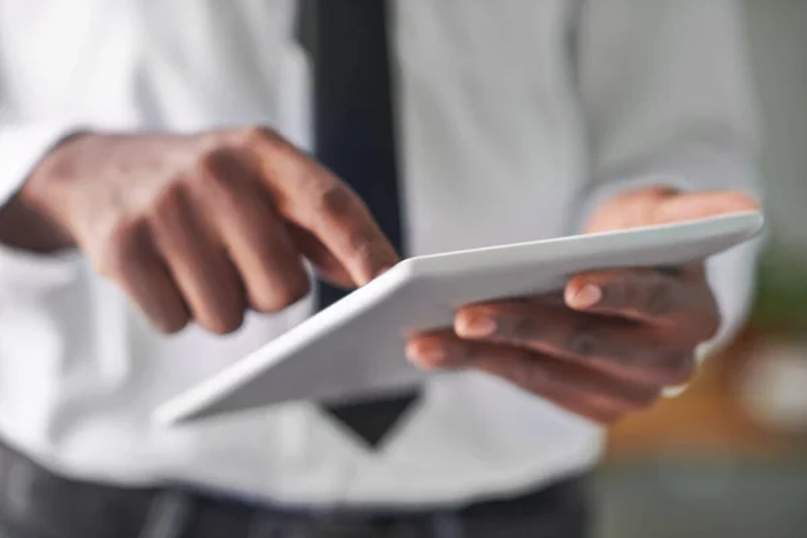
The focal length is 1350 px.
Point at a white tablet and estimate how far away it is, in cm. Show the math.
Position in the image: (424, 304)
Edge pixels: (155, 417), (757, 213)
Size in the image = sqrt((757 - 155)^2 + (417 - 213)^2) = 636 px
Real size ≈ 25.0 cm
Distance = focal length * real size / size in the image = 1350 * 25.0 / 636 = 53.1 cm
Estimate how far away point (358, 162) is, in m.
0.724
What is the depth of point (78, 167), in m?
0.652
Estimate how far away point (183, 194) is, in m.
0.599
